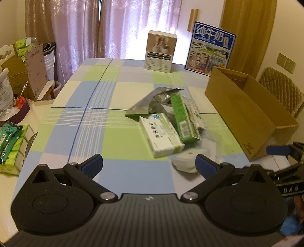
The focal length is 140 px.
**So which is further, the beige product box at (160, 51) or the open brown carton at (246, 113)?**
the beige product box

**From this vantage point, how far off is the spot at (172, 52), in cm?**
56.4 cm

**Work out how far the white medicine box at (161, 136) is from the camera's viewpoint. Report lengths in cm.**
31.0 cm

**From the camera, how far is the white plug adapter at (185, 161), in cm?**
23.7 cm

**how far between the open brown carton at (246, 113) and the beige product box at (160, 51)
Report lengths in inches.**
17.2 in

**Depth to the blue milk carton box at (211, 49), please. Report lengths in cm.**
59.3 cm

